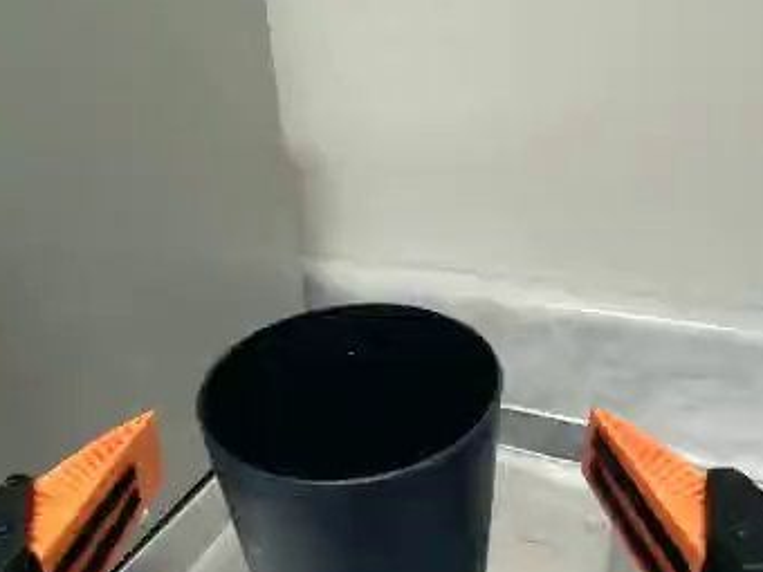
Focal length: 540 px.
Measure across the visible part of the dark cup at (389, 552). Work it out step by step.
Physical size ≈ 6.8 cm
Opposite edges: (241, 541), (482, 560)
Size in the image = √((482 - 241)² + (560 - 541)²) = 242 px
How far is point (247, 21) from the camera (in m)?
0.297
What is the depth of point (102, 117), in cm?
22.7
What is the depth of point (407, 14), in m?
0.343
